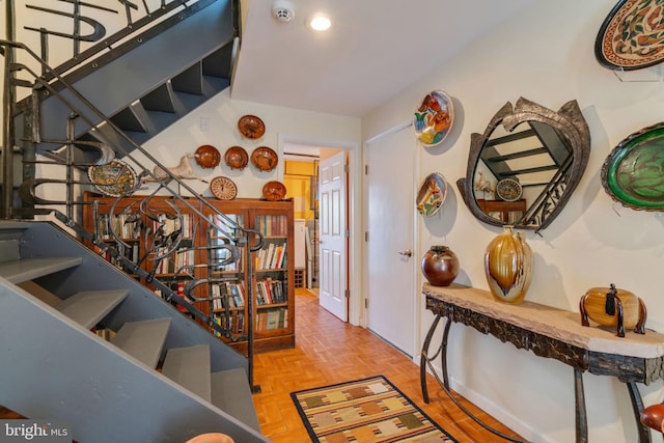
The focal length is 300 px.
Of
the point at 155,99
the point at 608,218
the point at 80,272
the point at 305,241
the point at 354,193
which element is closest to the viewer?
the point at 608,218

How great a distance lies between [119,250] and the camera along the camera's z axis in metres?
2.18

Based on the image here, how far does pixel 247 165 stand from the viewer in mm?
3041

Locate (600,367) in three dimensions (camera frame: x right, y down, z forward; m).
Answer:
(1.03, 0.56, 1.15)

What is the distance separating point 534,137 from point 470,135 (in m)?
0.44

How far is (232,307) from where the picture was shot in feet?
9.04

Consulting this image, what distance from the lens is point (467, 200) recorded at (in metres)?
2.02

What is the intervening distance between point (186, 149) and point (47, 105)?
1070 millimetres

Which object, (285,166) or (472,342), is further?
(285,166)

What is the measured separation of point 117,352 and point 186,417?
32cm

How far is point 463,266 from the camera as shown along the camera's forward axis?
2.11m

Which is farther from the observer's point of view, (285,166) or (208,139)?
(285,166)

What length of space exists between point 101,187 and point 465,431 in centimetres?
293

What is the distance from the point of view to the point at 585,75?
4.75 ft

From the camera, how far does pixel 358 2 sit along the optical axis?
1.67 m

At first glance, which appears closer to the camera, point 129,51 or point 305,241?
point 129,51

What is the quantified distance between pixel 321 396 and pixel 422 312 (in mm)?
1049

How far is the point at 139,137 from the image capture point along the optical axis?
273 cm

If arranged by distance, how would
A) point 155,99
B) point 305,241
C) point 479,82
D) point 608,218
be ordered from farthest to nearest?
point 305,241
point 155,99
point 479,82
point 608,218

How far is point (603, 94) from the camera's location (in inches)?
54.5

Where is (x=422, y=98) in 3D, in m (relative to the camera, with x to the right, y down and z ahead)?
(0.76, -1.04, 2.53)

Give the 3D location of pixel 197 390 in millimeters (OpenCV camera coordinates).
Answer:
(-644, 811, 1439)

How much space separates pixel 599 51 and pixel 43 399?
2.47 meters
